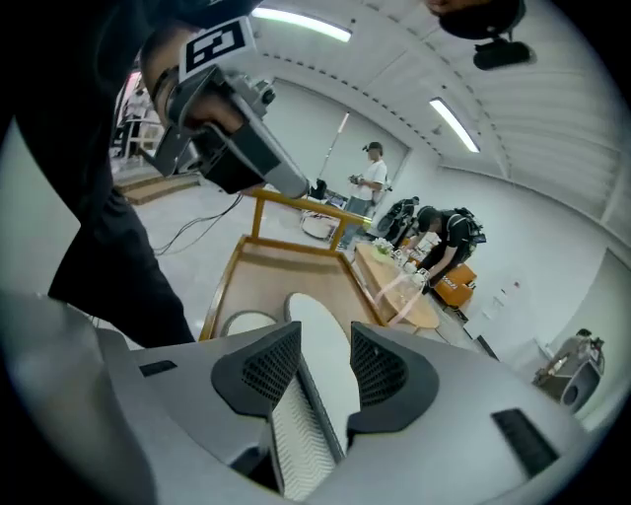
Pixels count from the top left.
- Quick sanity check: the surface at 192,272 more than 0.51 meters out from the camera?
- yes
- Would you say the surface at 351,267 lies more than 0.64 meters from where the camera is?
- no
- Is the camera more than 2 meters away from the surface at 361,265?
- no
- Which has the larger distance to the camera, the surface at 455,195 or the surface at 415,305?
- The more distant is the surface at 455,195.
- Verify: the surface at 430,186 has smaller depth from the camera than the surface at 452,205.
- no
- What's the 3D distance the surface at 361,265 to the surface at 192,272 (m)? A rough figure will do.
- It comes to 1.43 meters.
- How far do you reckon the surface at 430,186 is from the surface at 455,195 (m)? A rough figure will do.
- I get 0.84 meters.
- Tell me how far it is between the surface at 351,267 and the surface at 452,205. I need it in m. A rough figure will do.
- Roughly 3.80 meters in a straight line.
